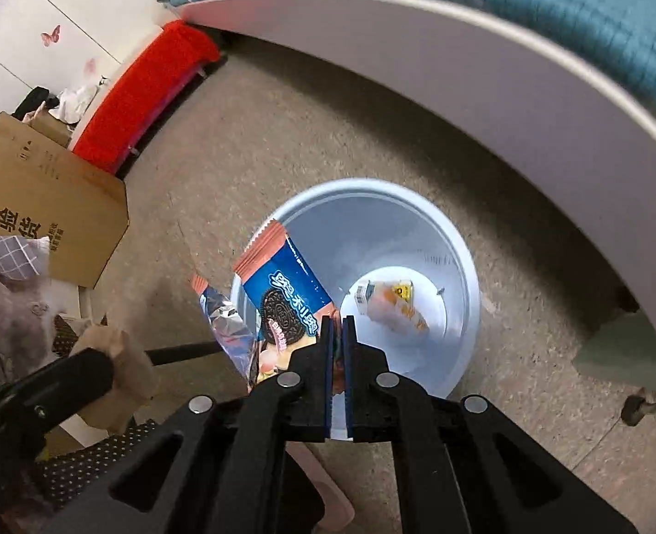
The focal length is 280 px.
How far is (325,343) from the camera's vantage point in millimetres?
102

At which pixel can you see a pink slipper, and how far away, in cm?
(322,490), 39.1 cm

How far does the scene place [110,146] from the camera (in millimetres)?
928

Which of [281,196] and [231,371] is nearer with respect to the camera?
[231,371]

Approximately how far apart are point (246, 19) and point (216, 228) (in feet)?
1.728

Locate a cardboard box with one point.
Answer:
(46,209)

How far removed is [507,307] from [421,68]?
0.392 meters

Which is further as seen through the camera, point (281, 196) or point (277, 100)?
point (277, 100)

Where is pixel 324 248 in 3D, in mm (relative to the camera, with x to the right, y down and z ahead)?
(-5, -25, 389)

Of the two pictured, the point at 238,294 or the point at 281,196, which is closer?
the point at 238,294

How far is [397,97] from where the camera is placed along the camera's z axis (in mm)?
583

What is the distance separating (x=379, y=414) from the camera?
2.74 inches

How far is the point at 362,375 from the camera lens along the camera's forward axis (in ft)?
0.278

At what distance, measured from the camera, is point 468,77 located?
161 mm

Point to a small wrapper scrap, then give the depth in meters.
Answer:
(391, 308), 0.447 meters

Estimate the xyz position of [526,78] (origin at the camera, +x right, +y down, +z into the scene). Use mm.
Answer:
(123, -116, 114)

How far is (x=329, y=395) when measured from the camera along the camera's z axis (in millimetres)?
78

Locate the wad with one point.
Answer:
(120, 361)

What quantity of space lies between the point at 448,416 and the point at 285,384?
0.158 feet

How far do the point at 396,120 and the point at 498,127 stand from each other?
1.470 feet

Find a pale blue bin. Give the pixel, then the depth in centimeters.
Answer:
(471, 292), 20.7 centimeters

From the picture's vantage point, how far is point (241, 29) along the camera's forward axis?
0.476m
